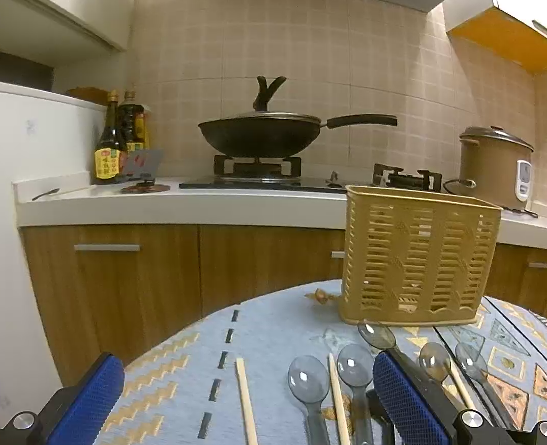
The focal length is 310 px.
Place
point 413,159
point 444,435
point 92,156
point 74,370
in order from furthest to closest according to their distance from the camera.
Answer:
1. point 413,159
2. point 92,156
3. point 74,370
4. point 444,435

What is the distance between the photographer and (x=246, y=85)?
1.023 meters

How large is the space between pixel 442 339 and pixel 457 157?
104.6 cm

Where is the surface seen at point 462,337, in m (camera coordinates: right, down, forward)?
(0.219, 0.120, 0.292)

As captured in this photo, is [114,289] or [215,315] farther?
[114,289]

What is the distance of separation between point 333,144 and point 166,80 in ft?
2.080

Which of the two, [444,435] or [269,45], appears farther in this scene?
[269,45]

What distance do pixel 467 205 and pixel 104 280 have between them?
1.953 ft

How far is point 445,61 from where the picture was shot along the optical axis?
3.315 feet

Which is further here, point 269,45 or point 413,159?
point 413,159

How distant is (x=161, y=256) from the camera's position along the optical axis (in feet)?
1.724

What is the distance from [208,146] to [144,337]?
70.4 centimetres

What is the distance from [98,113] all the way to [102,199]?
0.505 m

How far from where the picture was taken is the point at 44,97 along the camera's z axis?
544 mm

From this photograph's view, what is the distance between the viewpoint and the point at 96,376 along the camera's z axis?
0.261 feet

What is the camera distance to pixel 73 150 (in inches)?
27.72

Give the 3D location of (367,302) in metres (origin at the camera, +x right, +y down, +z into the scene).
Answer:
(0.104, 0.084, 0.324)

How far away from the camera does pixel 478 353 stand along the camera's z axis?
0.259 m

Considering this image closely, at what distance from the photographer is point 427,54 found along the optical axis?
1006 mm

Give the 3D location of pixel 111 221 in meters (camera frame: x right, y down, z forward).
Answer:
(-0.284, -0.009, 0.499)

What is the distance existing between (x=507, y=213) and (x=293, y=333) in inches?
27.94

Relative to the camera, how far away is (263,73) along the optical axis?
1.015m

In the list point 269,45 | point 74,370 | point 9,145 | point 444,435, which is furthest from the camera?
point 269,45
